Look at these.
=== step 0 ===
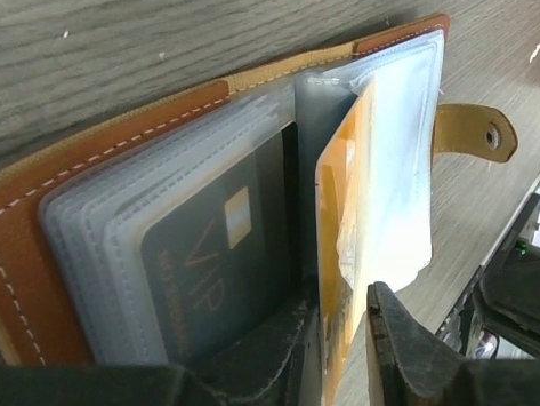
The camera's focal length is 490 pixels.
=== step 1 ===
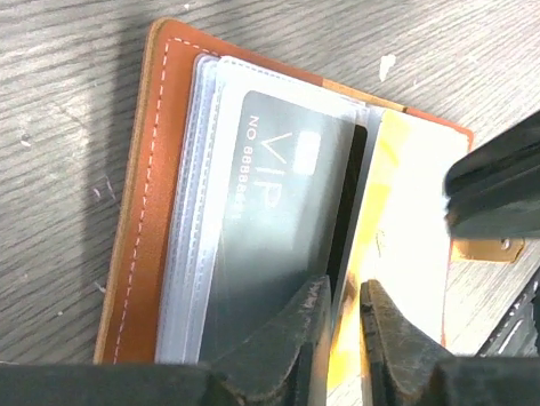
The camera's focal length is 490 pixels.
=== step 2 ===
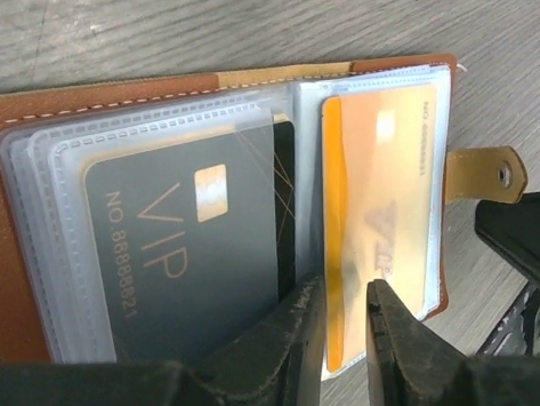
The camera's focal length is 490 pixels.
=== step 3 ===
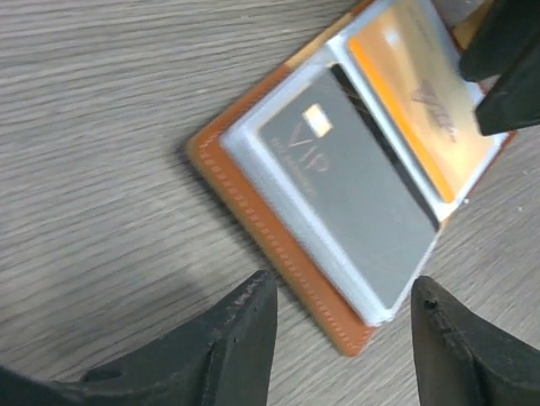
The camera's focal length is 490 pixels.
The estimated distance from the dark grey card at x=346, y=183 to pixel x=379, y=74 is 0.052 metres.
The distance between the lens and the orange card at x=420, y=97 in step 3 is 0.214 metres.
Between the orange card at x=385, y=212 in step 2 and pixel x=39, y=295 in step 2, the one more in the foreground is pixel x=39, y=295 in step 2.
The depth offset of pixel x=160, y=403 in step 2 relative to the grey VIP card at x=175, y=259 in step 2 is -0.070 metres.
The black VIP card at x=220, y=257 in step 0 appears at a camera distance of 0.098 metres.
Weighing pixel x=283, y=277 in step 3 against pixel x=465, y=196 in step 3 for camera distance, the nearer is pixel x=283, y=277 in step 3.
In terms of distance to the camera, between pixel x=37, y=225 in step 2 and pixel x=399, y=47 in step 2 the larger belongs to pixel x=399, y=47 in step 2.
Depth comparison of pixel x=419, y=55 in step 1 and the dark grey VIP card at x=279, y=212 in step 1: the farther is pixel x=419, y=55 in step 1.
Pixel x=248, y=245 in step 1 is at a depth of 0.126 metres.
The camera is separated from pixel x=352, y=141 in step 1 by 0.146 metres.
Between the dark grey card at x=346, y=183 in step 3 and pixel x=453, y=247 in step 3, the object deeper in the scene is pixel x=453, y=247 in step 3.
